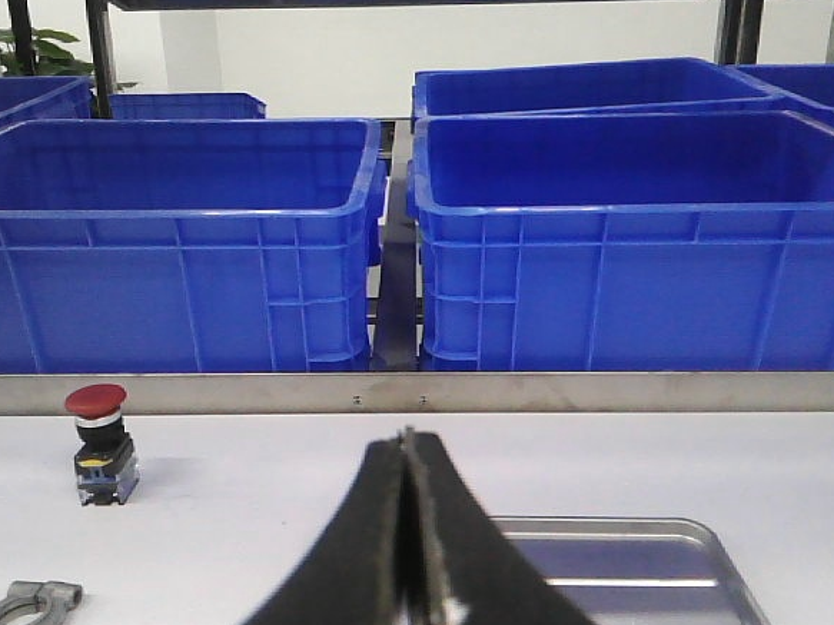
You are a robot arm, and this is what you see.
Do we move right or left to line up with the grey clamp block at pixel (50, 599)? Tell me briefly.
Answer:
For the grey clamp block at pixel (50, 599), it's left.
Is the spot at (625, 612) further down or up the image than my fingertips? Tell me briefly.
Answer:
The spot at (625, 612) is further down in the image.
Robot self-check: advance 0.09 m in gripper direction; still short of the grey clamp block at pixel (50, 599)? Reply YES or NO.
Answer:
YES
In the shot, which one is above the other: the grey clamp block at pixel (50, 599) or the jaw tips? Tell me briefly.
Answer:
In the shot, the jaw tips are above the grey clamp block at pixel (50, 599).
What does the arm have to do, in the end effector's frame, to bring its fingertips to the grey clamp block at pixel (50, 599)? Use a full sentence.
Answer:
Shift 0.188 m to the left, 0.216 m down and 0.202 m forward.
